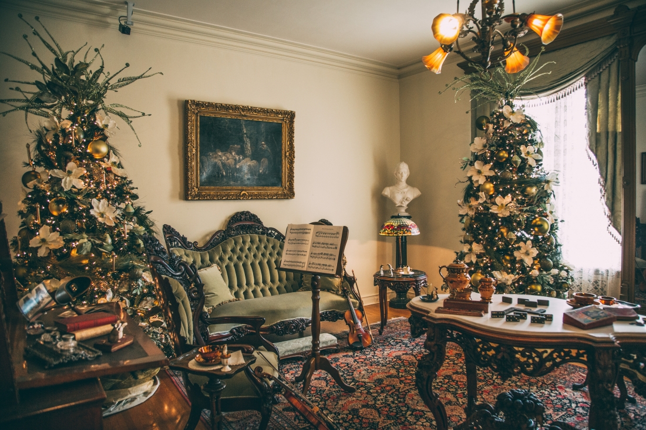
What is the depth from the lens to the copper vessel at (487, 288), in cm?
268.6
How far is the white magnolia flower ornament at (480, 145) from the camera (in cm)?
405.1
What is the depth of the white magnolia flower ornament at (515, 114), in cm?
386.3
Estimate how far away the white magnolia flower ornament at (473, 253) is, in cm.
404.7
